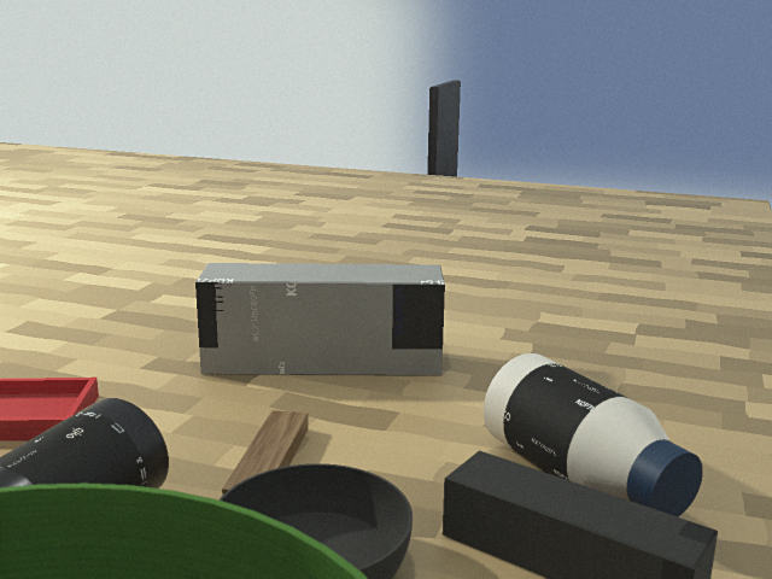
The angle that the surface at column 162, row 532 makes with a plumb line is 2°.
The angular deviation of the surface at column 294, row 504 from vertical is 25°.
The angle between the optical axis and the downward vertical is 72°.
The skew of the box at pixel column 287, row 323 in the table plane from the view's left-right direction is 0°.
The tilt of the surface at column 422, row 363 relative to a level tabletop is 90°.
